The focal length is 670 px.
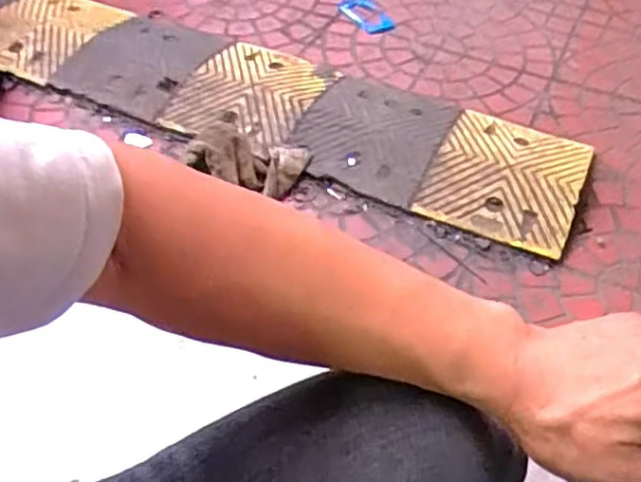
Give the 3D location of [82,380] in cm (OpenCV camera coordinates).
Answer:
(-32.3, 18.9, 92.2)

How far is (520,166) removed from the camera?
44.29 inches

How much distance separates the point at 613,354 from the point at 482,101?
1032 mm

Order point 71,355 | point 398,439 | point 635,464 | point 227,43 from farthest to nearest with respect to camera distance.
point 227,43
point 71,355
point 398,439
point 635,464

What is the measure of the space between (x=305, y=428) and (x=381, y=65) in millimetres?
1117

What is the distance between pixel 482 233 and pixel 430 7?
75.5 centimetres

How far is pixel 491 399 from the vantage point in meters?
0.361

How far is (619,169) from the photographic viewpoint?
1.181 m

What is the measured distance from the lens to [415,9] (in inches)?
61.24

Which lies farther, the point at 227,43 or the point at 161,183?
the point at 227,43

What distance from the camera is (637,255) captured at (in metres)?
1.031

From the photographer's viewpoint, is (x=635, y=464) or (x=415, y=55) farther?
(x=415, y=55)

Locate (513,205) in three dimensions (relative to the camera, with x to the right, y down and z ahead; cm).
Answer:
(31.7, -5.8, 107.8)

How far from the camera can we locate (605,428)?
0.336m

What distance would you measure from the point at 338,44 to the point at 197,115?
0.387m

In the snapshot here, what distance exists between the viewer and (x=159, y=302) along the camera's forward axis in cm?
35.6

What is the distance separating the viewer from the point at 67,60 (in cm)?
133.3

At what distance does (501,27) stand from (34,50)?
98.4 centimetres

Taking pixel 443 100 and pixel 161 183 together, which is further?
pixel 443 100

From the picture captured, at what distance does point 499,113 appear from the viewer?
130.5 centimetres

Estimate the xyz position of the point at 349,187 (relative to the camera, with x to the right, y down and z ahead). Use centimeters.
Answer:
(5.0, -9.2, 114.5)

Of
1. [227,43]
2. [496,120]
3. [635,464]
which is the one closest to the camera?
[635,464]

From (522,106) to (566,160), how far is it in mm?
220
